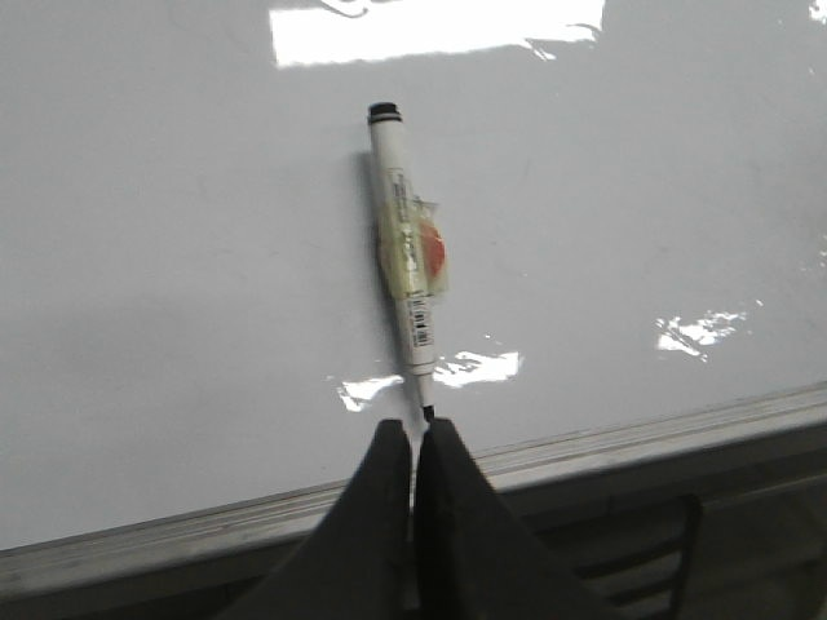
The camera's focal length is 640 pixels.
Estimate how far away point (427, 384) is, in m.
0.28
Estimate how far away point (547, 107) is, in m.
0.32
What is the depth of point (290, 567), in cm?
6.9
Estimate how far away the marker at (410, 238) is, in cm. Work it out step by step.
True span ≈ 13.3 cm
Endpoints: (400, 114), (426, 417)
Span in the image = sqrt((426 - 400)^2 + (417 - 114)^2) = 304 px
Depth = focal length * true span / span in the image = 640 * 13.3 / 304 = 28.0 cm
